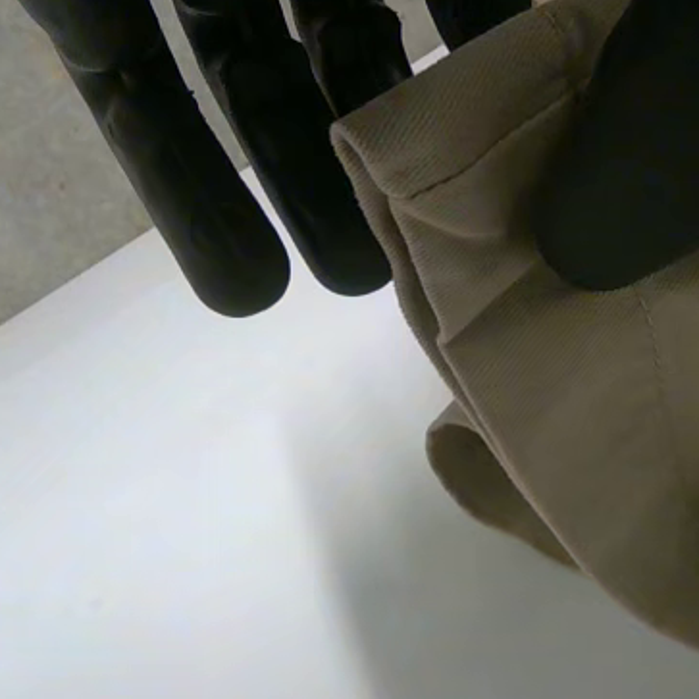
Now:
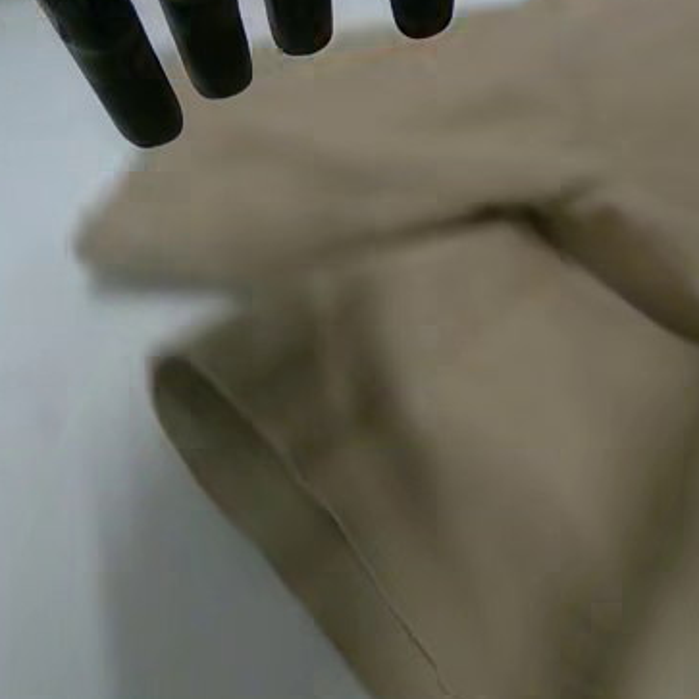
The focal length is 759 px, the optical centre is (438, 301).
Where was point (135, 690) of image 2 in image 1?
out of view
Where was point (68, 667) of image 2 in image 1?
out of view
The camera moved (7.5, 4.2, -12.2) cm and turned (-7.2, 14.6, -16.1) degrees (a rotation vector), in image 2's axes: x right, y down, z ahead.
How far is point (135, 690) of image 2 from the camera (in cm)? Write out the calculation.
Same point in image 1: out of view, so can't triangulate
Depth by eye ≈ 19.1 cm
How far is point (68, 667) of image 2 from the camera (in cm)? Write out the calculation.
Same point in image 1: out of view, so can't triangulate
Depth by eye ≈ 19.6 cm
